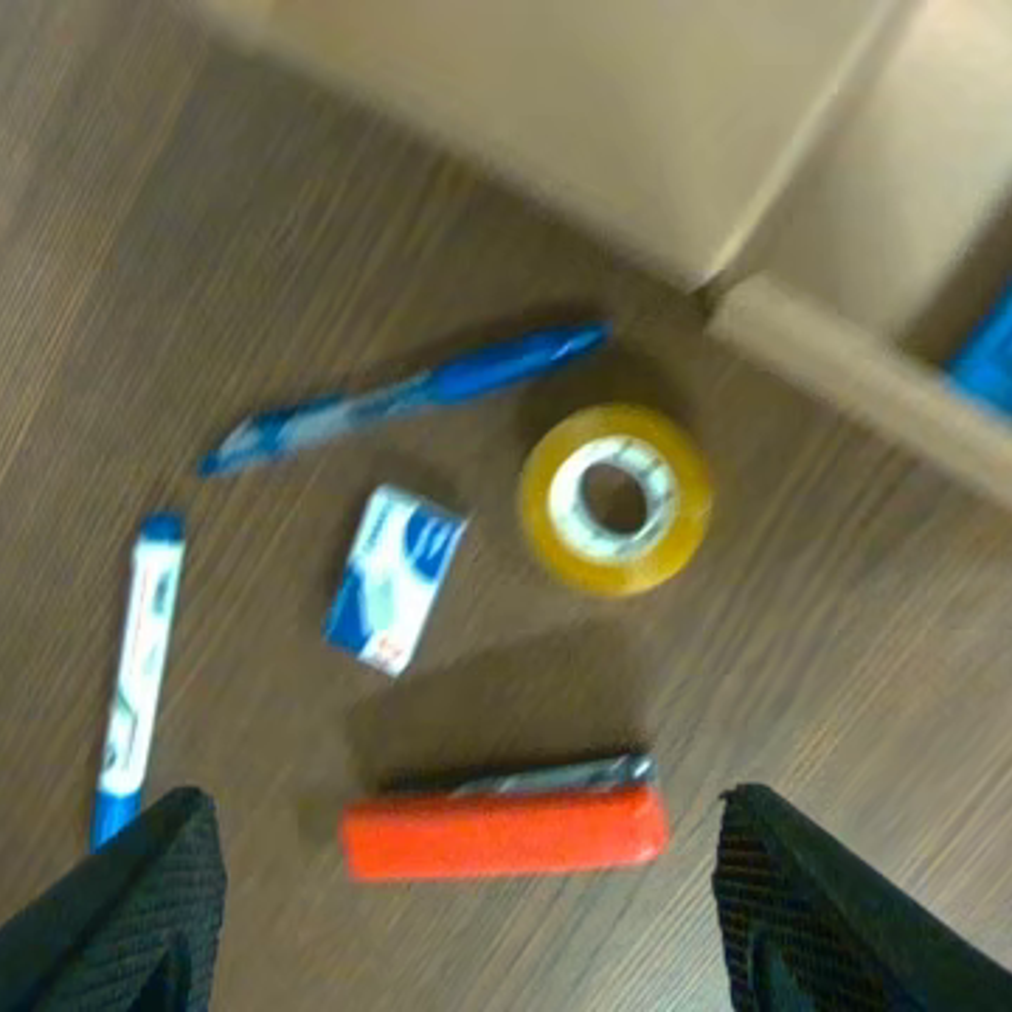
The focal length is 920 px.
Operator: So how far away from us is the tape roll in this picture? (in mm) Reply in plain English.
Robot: 273 millimeters, roughly.
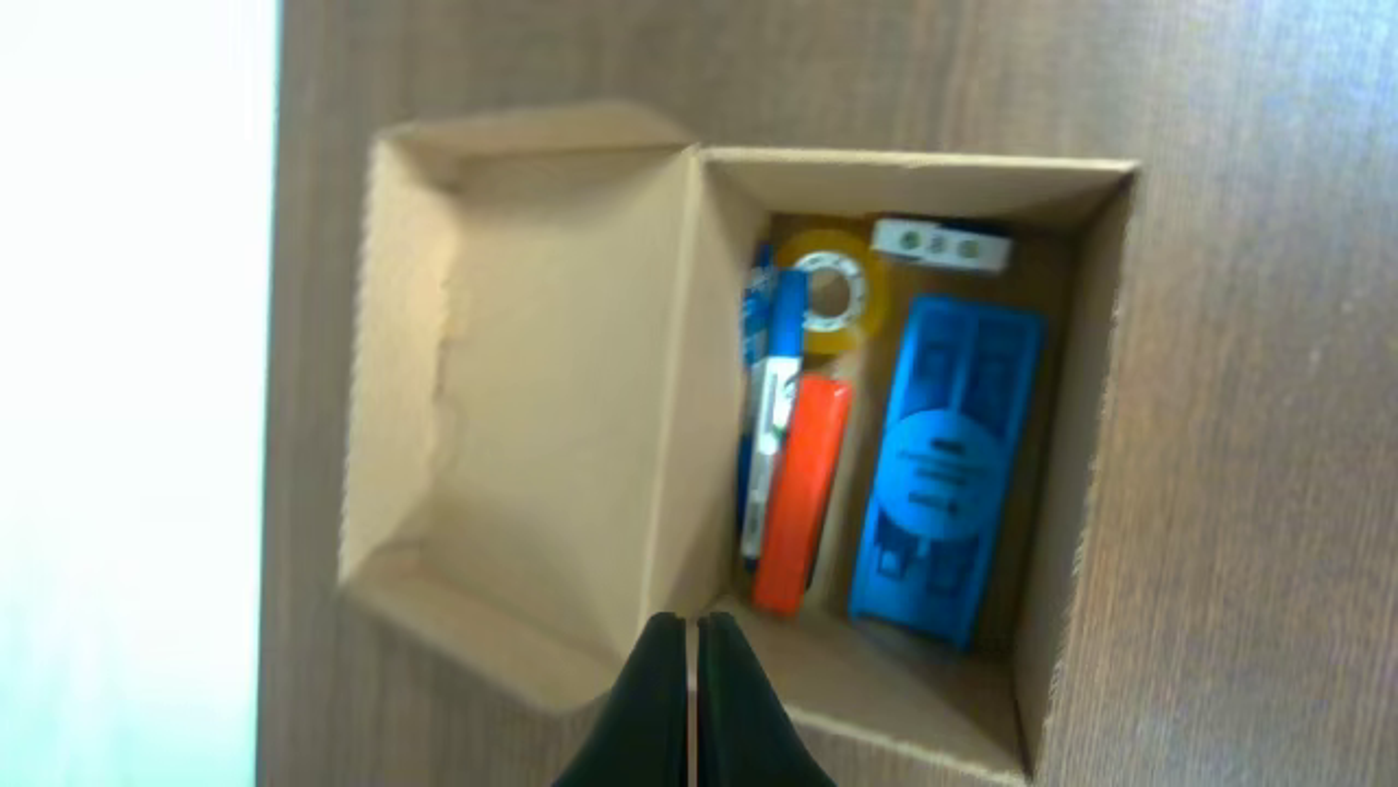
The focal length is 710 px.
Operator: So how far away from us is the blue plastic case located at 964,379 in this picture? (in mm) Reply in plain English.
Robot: 290 millimeters, roughly.
